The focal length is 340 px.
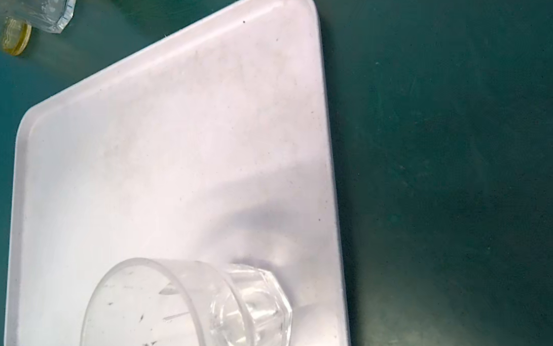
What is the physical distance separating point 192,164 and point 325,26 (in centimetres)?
13.6

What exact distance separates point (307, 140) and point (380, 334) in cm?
11.5

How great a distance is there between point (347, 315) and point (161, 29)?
0.904 ft

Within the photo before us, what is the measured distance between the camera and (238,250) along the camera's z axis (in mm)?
238

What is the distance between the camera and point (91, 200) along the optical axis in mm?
331

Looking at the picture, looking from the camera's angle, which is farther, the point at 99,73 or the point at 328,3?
the point at 99,73

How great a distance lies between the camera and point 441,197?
0.18 meters

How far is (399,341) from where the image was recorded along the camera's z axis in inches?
7.14

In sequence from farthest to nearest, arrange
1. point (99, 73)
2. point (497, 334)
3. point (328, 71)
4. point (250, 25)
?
point (99, 73), point (250, 25), point (328, 71), point (497, 334)

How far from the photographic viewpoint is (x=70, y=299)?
1.078 feet

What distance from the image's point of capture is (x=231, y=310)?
0.16m

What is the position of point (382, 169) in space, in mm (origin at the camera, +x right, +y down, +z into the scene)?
(62, -2, 198)

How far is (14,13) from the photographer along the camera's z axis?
1.213 ft

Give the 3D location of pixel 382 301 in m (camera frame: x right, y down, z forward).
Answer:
(0.059, 0.067, 0.188)

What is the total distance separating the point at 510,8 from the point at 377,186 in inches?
4.22

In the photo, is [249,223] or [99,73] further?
[99,73]

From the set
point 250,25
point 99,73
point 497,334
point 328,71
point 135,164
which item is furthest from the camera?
point 99,73

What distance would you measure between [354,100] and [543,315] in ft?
0.46

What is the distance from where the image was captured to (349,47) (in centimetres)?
21.9

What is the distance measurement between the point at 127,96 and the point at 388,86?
0.24 m

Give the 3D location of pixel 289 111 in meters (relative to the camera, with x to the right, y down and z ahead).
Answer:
(0.009, -0.039, 0.232)

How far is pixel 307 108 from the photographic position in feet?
0.74

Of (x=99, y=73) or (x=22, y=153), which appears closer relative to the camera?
(x=99, y=73)
